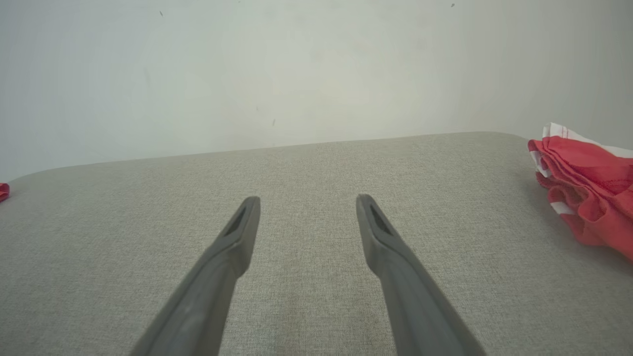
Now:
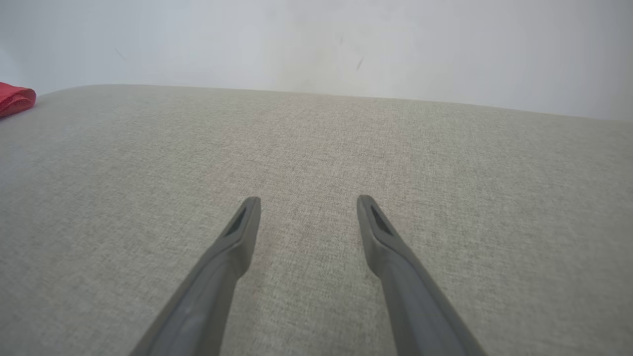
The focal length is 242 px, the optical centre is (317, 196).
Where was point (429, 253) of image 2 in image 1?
[301, 219]
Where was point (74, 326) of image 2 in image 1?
[137, 289]
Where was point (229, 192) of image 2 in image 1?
[200, 217]
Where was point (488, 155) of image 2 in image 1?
[336, 171]
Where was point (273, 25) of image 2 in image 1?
[201, 105]
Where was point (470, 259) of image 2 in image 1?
[318, 217]
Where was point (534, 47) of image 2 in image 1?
[377, 97]
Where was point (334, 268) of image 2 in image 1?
[259, 235]
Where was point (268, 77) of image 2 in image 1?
[204, 142]
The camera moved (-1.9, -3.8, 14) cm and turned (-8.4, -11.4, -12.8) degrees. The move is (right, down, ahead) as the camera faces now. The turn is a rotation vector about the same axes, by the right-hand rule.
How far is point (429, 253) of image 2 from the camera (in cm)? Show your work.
In image 1: (301, 219)
Lens distortion: small
Corrected for the turn = (301, 219) rotated by (8.4, 11.4, 12.8) degrees = (348, 185)
Parallax in x = 348 − 429 = -81 px
Pixels from centre = 348 − 317 = 31 px
Depth = (focal length × move right − pixels from centre × move ahead) / parallax = (242 × (-1.9) − 31 × 14) / (-81) = (-459.8 − 434) / (-81) = -893.8 / (-81) = 11.0 cm
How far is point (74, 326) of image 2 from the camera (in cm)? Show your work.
In image 1: (137, 289)
Lens distortion: too large to triangulate
Estimated depth ≈ 9.4 cm
